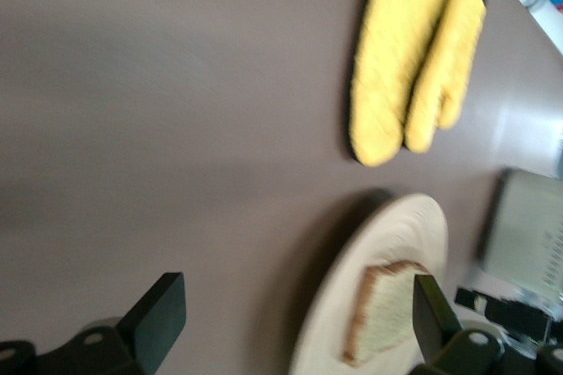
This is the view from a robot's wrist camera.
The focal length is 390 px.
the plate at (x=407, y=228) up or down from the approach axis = down
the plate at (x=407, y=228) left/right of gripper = right
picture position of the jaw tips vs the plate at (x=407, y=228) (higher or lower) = lower
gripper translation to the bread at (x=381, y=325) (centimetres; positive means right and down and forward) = [+8.1, +17.7, +29.2]
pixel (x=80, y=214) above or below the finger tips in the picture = above
